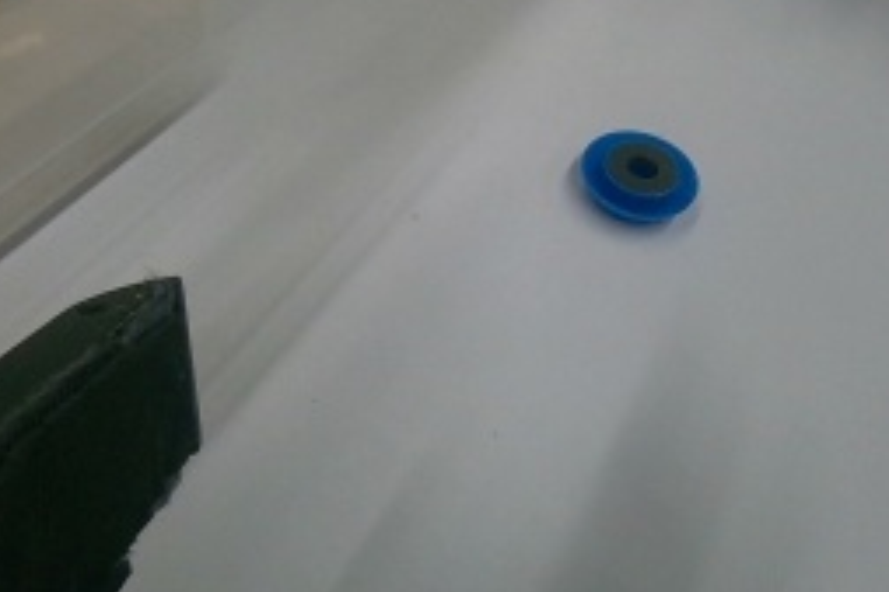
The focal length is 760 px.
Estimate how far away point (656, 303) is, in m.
0.176
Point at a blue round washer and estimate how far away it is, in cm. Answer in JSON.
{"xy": [638, 176], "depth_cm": 19.4}
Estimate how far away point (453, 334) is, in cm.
16.5
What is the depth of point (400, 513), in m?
0.140
